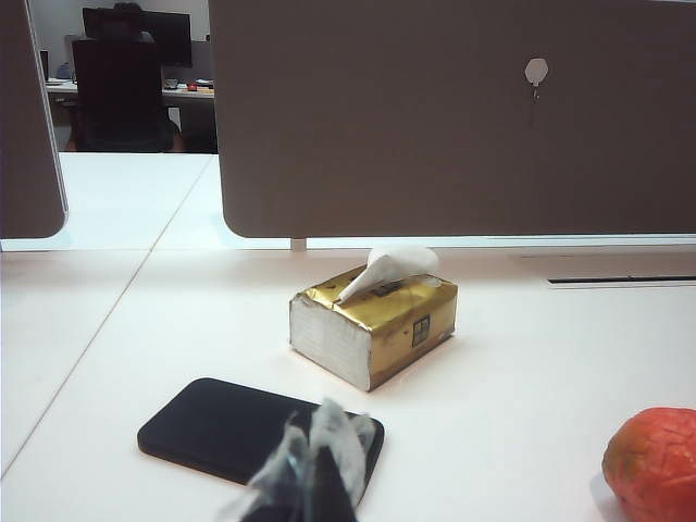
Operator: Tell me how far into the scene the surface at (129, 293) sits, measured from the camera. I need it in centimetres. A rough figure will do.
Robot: Around 56 centimetres.
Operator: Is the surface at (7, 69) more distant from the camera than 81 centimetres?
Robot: No.
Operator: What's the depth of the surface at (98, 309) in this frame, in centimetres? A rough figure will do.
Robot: Around 53 centimetres.
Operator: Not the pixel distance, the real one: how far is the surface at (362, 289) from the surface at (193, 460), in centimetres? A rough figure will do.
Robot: Around 19 centimetres.
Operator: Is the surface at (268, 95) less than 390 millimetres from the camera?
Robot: No.
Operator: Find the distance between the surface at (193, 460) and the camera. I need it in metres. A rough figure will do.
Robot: Around 0.33 metres.
